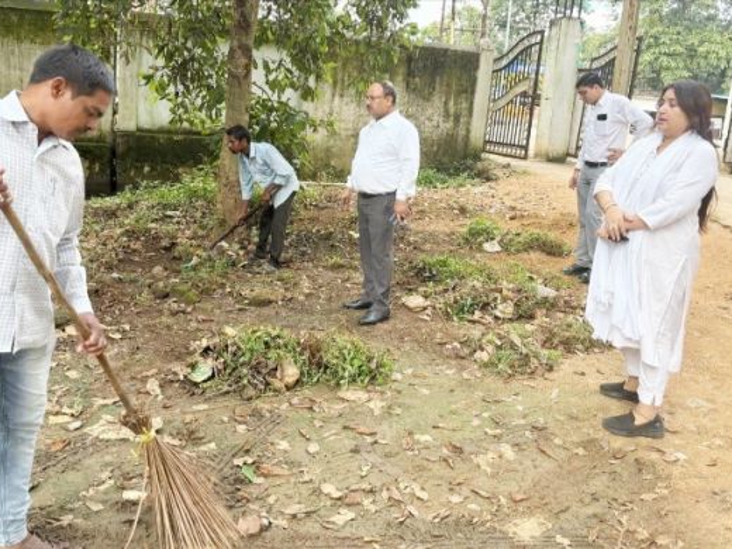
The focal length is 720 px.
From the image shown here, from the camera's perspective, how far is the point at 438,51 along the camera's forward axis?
40.1ft

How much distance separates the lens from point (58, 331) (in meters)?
5.16

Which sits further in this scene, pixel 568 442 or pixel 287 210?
pixel 287 210

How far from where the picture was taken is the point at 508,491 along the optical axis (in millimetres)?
3554

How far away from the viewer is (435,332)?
5478 mm

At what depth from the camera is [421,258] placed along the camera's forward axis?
7.15 meters

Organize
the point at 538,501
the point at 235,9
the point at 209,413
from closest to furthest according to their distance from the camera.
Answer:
the point at 538,501 < the point at 209,413 < the point at 235,9

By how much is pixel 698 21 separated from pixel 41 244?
4069 cm

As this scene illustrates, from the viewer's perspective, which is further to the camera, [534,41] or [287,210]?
[534,41]

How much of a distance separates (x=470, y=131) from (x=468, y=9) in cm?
3195

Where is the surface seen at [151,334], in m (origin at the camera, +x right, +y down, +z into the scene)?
(-1.56, 0.43, 5.22)

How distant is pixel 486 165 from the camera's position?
12.7 m

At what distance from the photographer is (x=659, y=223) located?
368 cm

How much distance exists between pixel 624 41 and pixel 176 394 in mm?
9309

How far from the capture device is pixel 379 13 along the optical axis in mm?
7011

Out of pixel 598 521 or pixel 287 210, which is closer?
pixel 598 521

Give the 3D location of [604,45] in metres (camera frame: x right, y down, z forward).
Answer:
(12.15, -11.65, 37.07)

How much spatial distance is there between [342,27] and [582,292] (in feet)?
11.3

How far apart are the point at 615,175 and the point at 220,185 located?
170 inches

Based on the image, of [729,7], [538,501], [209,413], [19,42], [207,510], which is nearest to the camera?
[207,510]

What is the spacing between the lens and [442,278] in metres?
6.63

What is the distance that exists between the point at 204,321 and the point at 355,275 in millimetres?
1843

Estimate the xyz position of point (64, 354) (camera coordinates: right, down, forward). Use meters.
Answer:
(-2.02, 0.53, 4.82)
